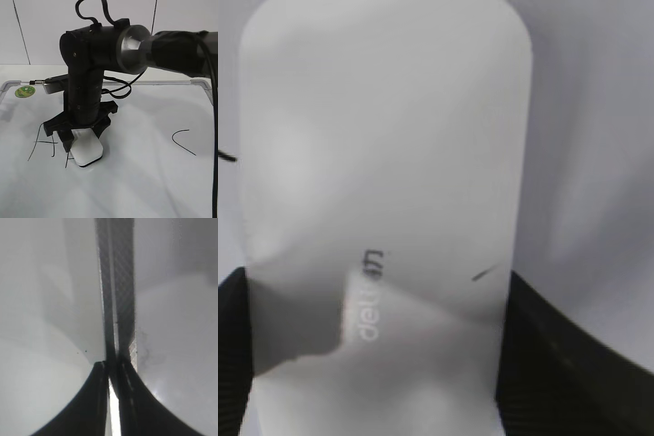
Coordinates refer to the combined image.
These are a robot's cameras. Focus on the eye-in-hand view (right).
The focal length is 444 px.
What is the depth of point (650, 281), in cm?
12.9
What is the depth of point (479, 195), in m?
0.093
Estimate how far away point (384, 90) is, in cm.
8.9
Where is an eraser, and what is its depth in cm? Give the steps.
Location: (382, 164)
Endpoints: (244, 218), (516, 218)
Apparent size = 516 - 244 = 272 px
True size ≈ 5.9 cm
Depth = focal length · true size / apparent size = 444 · 5.9 / 272 = 9.6 cm
